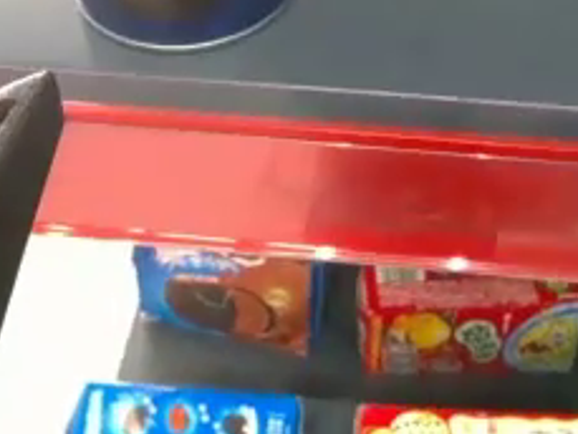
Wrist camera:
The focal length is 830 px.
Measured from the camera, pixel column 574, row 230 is 21.5 cm away.
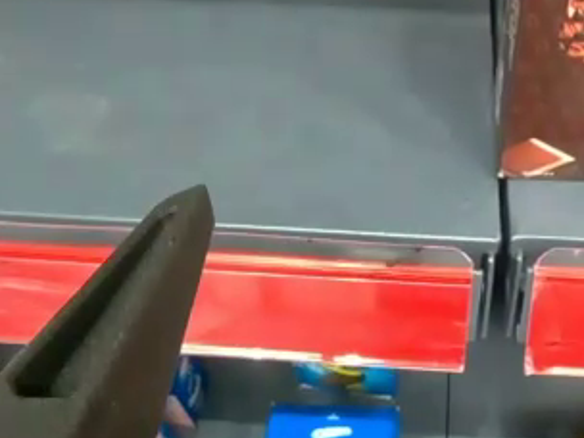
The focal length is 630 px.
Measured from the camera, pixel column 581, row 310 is 19.6 cm away.
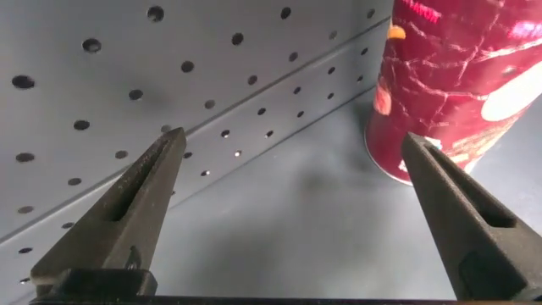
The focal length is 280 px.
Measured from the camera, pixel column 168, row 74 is 11.5 cm away.
